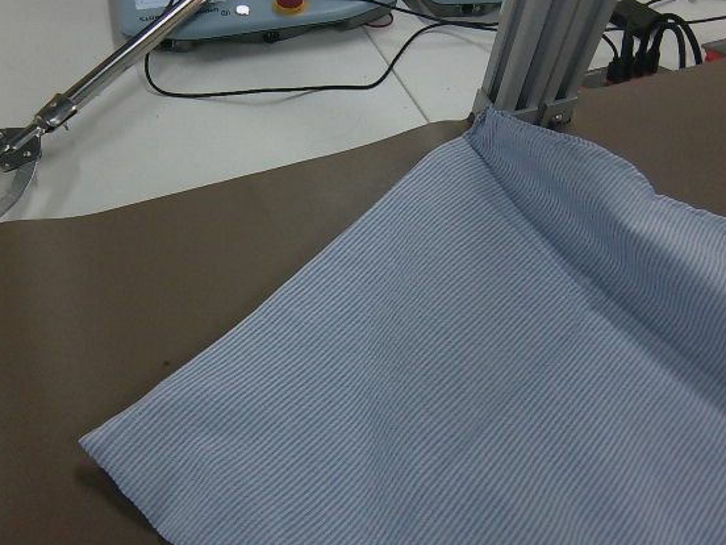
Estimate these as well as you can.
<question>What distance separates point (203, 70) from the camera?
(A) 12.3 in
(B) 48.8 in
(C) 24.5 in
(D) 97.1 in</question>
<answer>(C)</answer>
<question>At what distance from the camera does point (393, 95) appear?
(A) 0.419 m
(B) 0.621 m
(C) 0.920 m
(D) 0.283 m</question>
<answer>(B)</answer>
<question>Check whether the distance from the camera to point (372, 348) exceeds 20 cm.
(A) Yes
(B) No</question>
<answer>(A)</answer>
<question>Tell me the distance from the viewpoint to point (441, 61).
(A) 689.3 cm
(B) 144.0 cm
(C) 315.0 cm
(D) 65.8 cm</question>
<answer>(D)</answer>
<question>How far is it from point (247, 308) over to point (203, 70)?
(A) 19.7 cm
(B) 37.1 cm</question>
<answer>(B)</answer>
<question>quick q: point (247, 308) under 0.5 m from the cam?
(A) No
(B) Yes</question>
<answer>(B)</answer>
